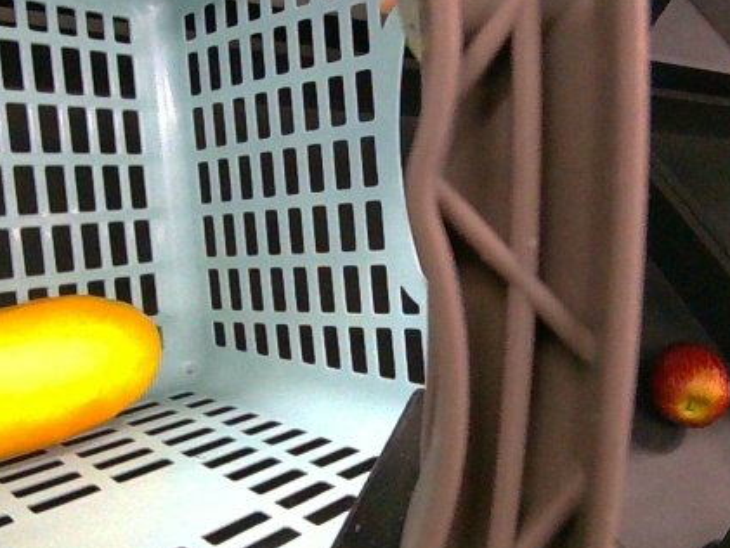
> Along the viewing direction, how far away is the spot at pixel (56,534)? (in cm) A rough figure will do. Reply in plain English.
From the viewpoint of this photo, the spot at pixel (56,534) is 22 centimeters away.
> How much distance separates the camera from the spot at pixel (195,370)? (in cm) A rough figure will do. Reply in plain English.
The spot at pixel (195,370) lies at roughly 34 centimeters from the camera.
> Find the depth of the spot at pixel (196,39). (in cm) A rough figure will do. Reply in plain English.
The spot at pixel (196,39) appears at a camera distance of 33 centimeters.
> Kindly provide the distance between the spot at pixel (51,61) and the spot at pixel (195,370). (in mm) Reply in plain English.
The spot at pixel (195,370) lies at a distance from the spot at pixel (51,61) of about 156 millimeters.
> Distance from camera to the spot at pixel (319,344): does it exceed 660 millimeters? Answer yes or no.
no
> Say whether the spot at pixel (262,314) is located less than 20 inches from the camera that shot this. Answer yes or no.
yes
